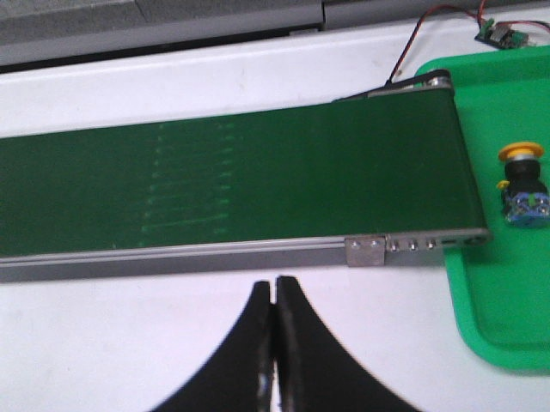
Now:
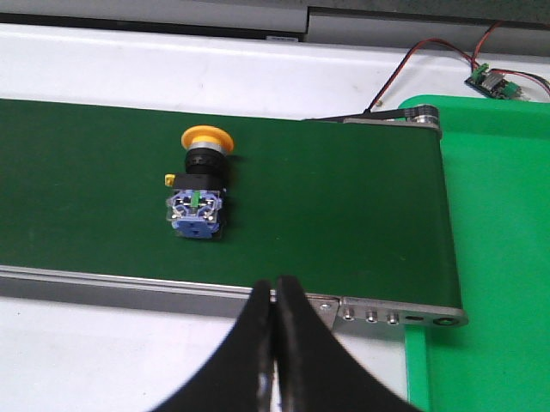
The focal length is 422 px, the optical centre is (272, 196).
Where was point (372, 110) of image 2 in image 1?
[393, 80]
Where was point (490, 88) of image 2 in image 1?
[498, 40]
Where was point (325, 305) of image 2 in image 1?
[374, 243]
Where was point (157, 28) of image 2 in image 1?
[196, 44]
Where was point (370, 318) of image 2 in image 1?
[412, 246]
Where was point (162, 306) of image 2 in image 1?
[247, 266]
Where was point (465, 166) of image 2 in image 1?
[482, 114]
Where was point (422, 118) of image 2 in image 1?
[435, 80]
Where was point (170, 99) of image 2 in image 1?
[219, 102]
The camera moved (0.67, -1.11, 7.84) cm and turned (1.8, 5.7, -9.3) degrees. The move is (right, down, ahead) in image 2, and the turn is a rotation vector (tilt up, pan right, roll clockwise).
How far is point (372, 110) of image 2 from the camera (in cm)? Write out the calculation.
In image 1: (393, 80)
Lens distortion: small
Corrected for the turn = (393, 80) rotated by (-1.8, -5.7, 9.3) degrees = (364, 114)
Shift in x = 364 - 372 = -8 px, too small to triangulate
Depth by eye: about 44.6 cm
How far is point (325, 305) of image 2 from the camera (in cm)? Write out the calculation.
In image 1: (374, 243)
Lens distortion: small
Corrected for the turn = (374, 243) rotated by (-1.8, -5.7, 9.3) degrees = (321, 268)
Shift in y = 268 - 305 = -37 px
Pixels from centre = 268 - 196 = 72 px
Depth = (focal length * move down - pixels from centre * move ahead) / shift = (422 * (-1.11) - 72 * 7.84) / (-37) = (-468.42 - 564.48) / (-37) = -1032.9 / (-37) = 27.9 cm
